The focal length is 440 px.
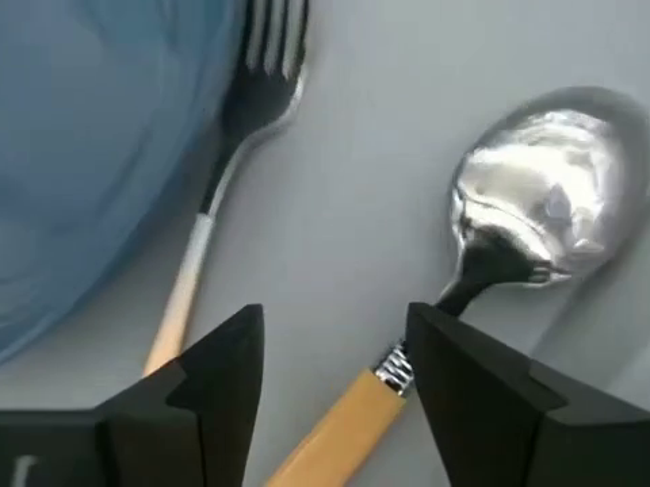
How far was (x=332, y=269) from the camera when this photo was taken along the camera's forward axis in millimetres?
137

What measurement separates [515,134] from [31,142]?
0.584 ft

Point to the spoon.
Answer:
(540,183)

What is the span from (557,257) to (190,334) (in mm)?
111

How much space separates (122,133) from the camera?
163mm

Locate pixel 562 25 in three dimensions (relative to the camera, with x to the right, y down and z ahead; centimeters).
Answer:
(6.9, -6.4, 13.4)

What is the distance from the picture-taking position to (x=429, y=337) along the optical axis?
9.3 cm

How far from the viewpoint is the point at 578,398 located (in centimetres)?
6.4

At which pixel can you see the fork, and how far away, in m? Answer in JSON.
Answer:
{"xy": [217, 176], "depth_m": 0.150}

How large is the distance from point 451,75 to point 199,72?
0.09m

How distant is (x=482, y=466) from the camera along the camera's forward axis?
75 millimetres

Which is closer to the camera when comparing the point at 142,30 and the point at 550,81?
the point at 550,81

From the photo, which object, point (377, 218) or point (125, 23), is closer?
point (377, 218)

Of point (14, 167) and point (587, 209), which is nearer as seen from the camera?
point (587, 209)

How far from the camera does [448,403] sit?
8.5cm

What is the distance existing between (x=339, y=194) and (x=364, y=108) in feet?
0.10

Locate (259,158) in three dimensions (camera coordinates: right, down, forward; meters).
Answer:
(-0.022, -0.029, 0.149)

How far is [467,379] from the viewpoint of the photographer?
0.257 ft

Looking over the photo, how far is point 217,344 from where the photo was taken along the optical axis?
0.08 meters
